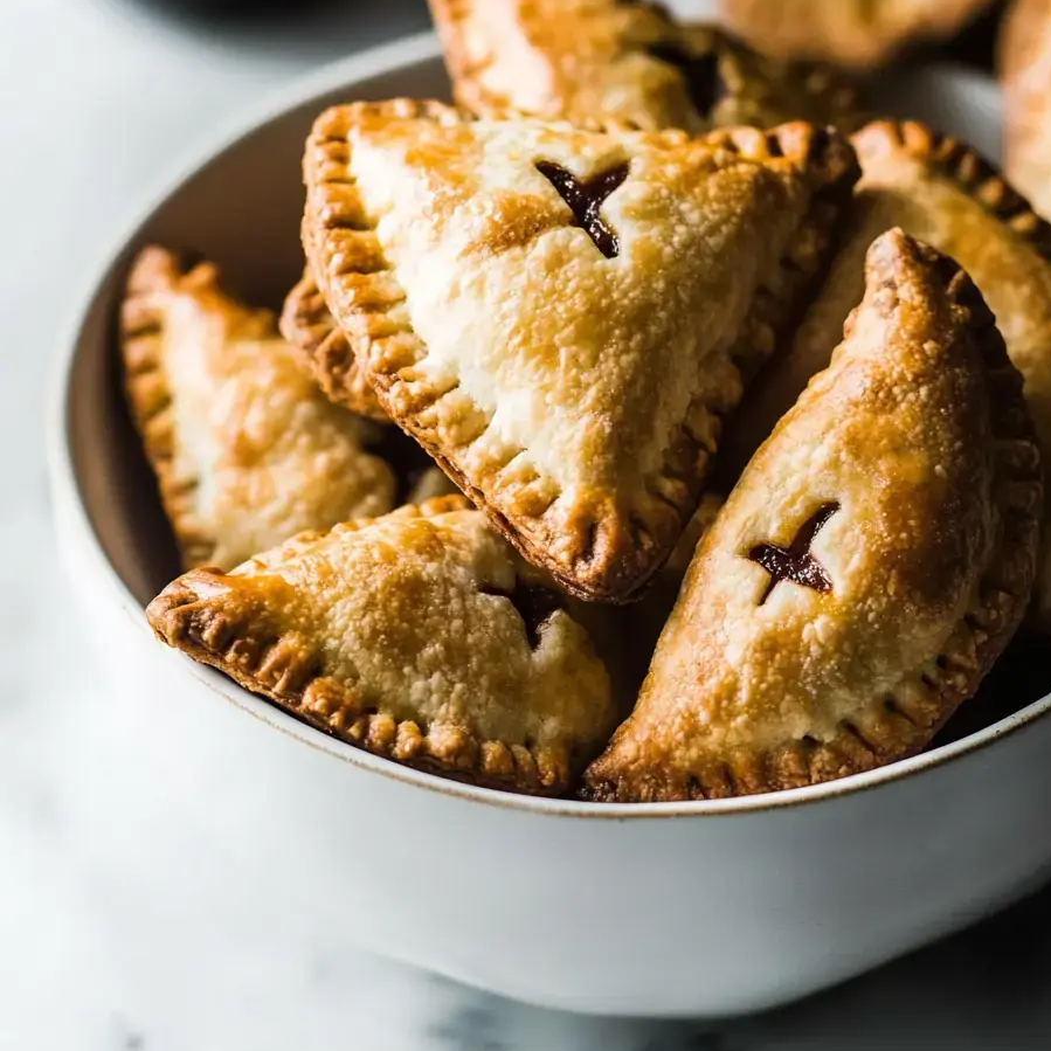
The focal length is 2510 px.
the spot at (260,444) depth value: 46.1 centimetres
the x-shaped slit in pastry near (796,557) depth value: 41.2 centimetres
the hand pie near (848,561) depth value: 40.6 centimetres
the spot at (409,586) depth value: 41.7 centimetres
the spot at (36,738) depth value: 53.1 centimetres
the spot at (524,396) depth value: 41.4 centimetres
